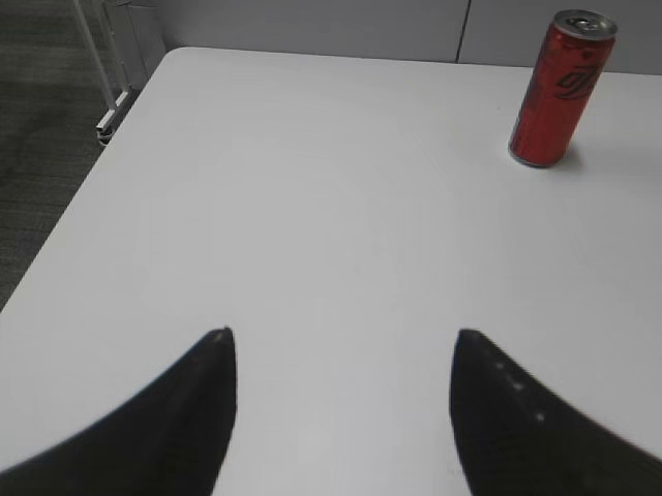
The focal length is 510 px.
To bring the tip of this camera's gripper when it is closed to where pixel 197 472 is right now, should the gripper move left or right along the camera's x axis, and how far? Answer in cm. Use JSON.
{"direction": "left", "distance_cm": 2.7}

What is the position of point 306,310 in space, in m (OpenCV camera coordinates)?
(-0.022, 0.063, 0.412)

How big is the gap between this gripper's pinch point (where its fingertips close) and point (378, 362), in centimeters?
27.2

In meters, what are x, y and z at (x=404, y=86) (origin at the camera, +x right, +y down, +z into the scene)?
(0.089, -0.185, 0.636)

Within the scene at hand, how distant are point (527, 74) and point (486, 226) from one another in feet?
0.941

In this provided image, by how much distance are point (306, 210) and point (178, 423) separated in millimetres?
409

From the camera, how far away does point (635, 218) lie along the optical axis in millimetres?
487

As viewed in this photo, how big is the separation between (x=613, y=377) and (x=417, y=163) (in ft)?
0.882

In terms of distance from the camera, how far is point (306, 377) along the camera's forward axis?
0.373 metres

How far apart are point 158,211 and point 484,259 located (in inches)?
12.03

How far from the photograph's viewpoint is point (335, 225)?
47.6 centimetres

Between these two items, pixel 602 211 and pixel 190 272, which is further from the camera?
pixel 602 211

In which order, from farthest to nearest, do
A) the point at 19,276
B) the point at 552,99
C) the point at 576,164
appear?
the point at 19,276 > the point at 576,164 > the point at 552,99

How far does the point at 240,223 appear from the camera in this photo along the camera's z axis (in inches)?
18.74

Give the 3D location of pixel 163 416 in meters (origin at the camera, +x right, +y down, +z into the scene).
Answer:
(-0.027, 0.029, 0.081)

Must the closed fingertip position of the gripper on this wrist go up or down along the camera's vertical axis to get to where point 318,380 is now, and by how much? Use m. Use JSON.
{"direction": "down", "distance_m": 0.075}

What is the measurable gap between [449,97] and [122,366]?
465mm

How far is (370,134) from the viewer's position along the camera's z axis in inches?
22.43

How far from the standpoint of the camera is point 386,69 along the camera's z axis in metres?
0.662

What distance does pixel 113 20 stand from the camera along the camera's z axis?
1.468 meters

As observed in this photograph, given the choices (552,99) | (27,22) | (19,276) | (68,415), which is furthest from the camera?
(27,22)

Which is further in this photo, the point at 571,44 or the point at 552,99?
the point at 552,99

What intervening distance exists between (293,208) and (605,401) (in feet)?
0.989

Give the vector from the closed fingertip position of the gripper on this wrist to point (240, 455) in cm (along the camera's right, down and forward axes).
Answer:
(-6.4, 11.4, 21.6)

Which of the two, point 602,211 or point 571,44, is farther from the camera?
point 602,211

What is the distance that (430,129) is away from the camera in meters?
0.578

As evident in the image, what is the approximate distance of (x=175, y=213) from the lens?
484mm
